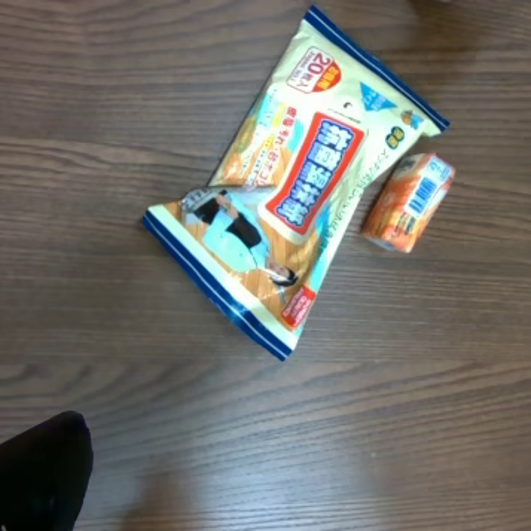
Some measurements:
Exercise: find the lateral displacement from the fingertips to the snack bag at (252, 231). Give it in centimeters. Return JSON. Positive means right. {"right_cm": -5.7}
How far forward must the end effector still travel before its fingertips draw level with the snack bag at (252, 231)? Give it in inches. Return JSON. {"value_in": 9.5}
